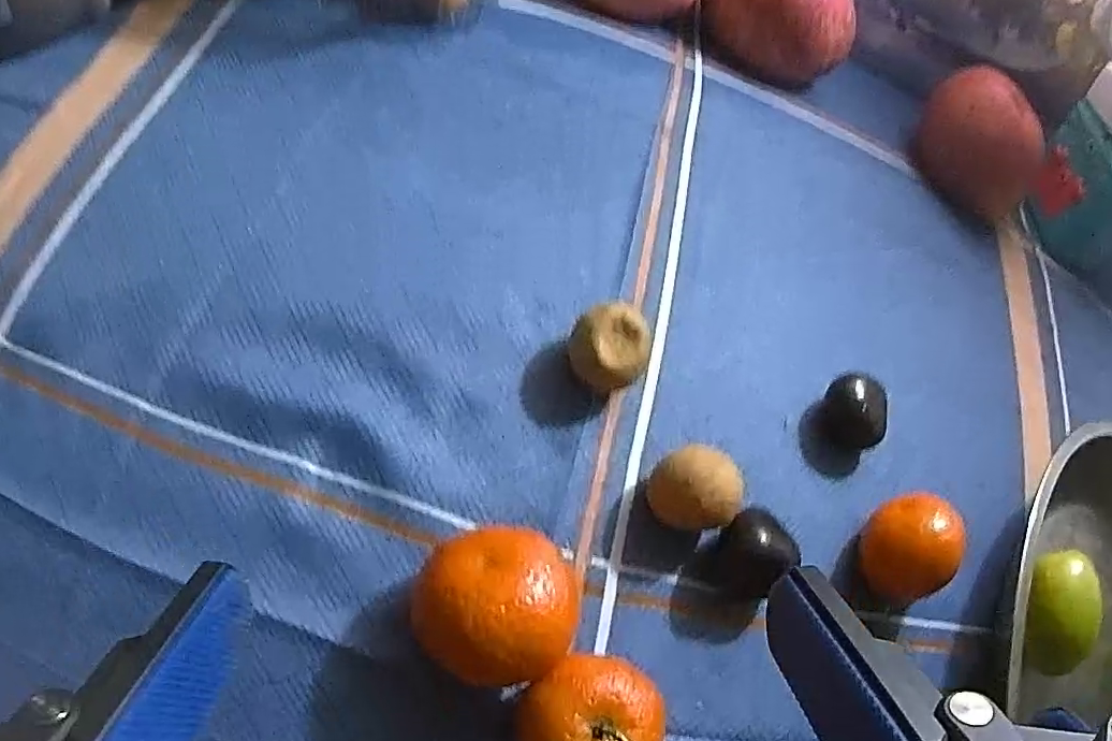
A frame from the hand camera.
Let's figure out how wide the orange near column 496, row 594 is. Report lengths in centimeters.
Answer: around 3.9 centimeters
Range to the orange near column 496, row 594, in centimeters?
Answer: around 14.0 centimeters
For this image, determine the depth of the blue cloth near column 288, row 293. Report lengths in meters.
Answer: around 0.191 meters
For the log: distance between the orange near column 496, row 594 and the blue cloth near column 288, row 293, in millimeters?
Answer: around 110 millimeters
